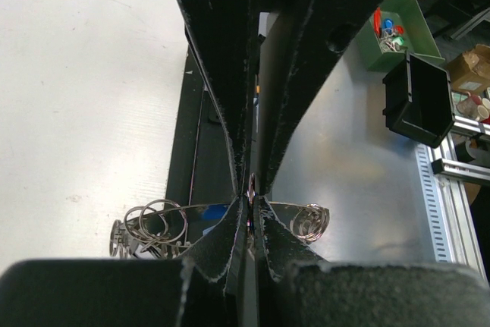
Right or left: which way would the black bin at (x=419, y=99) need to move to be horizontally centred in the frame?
Left
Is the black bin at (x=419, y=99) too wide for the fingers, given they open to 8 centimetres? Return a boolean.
True
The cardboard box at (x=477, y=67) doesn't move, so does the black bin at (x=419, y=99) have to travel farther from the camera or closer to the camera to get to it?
Farther
